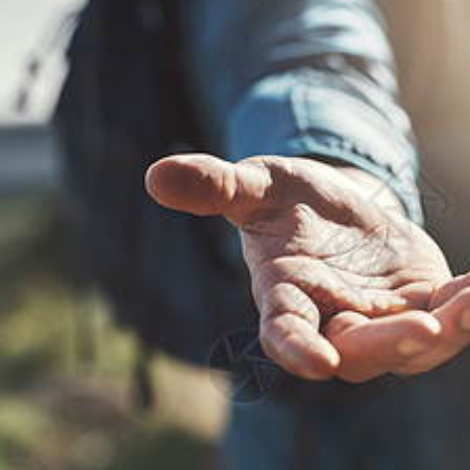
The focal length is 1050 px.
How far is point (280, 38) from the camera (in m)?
0.613
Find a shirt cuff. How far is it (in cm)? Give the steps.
Position in the image: (328, 129)
Edges: (238, 101), (416, 158)
Size in the image = sqrt((416 - 238)**2 + (158 - 101)**2) = 187 px
Physical size ~ 10.0 cm
Depth = focal length * physical size / size in the image = 1050 * 10.0 / 187 = 56.1 cm
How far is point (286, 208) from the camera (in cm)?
50.2
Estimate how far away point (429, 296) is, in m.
0.487
